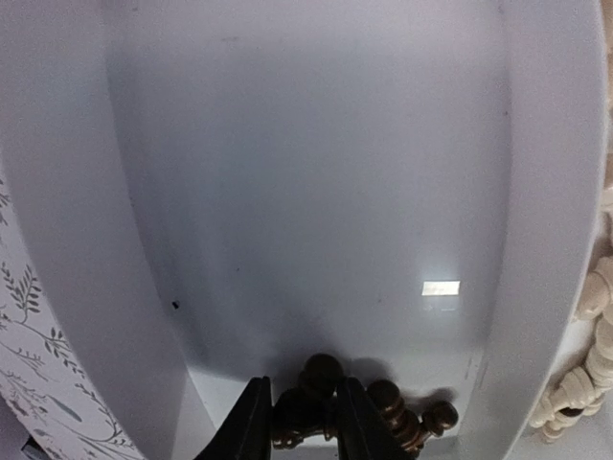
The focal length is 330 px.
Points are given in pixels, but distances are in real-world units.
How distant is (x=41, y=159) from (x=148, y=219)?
1.37 inches

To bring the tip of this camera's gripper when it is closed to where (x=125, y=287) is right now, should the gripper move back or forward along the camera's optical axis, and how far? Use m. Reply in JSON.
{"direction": "back", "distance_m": 0.018}

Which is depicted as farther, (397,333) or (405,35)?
(397,333)

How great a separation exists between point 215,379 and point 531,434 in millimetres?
136

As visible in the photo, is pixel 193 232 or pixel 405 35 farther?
pixel 193 232

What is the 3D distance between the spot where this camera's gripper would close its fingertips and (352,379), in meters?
0.017

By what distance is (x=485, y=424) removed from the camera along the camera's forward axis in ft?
0.264

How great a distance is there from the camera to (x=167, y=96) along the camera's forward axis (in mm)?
69

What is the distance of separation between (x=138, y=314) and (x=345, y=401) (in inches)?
2.38

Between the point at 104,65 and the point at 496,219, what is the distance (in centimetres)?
10.7

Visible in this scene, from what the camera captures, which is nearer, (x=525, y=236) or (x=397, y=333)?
(x=525, y=236)

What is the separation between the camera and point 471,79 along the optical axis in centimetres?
6.1

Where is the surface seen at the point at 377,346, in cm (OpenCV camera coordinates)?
(2.1, 3.5, 8.8)

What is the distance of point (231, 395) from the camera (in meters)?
0.103

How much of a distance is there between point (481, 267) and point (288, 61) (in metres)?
0.069

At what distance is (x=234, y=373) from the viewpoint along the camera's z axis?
0.098 m

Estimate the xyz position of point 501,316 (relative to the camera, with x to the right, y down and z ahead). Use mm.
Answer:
(55, 25, 77)

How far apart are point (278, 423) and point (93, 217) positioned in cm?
7.4

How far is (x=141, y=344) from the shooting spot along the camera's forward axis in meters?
0.078

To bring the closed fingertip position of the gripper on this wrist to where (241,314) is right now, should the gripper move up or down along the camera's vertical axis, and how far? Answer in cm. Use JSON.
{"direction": "up", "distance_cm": 2.7}

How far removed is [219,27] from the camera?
2.46 inches

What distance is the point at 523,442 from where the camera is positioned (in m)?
0.100

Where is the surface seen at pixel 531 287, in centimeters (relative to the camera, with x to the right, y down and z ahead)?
(5.2, 1.4, 6.2)

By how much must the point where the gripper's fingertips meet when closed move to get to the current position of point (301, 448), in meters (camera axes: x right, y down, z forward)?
(-0.001, 0.039, 0.018)

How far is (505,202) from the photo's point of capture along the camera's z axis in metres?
0.070
